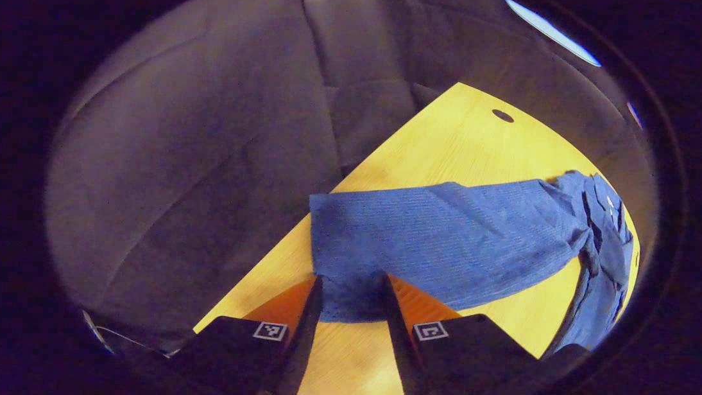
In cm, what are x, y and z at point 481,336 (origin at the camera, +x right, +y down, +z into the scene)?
(5.4, 6.3, 5.2)

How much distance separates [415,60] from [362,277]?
1.656ft

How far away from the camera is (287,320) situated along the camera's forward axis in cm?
8.0

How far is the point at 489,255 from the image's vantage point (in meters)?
0.157

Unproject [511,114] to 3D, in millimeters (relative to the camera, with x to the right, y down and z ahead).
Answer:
(358, -222, 319)

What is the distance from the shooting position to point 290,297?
0.351 ft

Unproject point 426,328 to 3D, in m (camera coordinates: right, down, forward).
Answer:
(0.033, 0.063, 0.066)

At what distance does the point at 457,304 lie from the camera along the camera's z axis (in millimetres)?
131

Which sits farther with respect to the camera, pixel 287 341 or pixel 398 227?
pixel 398 227

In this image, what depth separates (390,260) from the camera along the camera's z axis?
167 millimetres

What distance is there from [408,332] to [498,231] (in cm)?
16.8

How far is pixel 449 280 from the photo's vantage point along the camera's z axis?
5.81 inches

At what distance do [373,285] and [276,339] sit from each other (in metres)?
0.108

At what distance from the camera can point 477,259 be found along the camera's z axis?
0.158 meters

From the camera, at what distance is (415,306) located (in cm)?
9.3

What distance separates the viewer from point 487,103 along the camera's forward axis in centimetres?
32.9

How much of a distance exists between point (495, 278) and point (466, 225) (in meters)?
0.068

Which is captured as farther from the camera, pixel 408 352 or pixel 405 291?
pixel 405 291

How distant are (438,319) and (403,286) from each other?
0.145 feet

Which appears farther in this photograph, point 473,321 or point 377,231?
point 377,231

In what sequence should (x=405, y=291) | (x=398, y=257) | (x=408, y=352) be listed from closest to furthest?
(x=408, y=352)
(x=405, y=291)
(x=398, y=257)

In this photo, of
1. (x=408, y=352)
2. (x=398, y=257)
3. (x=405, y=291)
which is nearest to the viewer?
(x=408, y=352)

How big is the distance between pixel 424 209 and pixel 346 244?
3.47 inches
